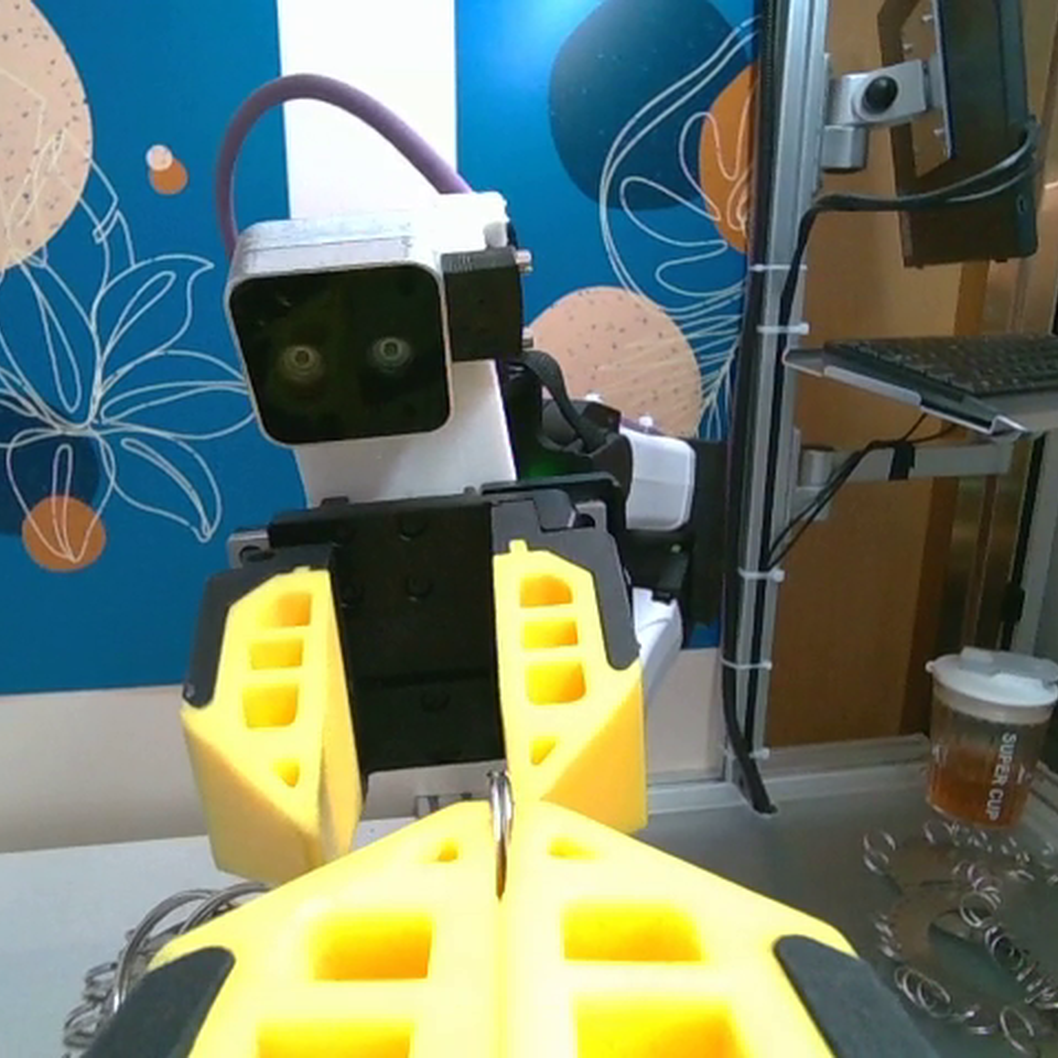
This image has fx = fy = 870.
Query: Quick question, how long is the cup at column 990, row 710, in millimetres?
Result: About 143 millimetres.
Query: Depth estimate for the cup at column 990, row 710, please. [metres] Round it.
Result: I'd say 0.69 metres.
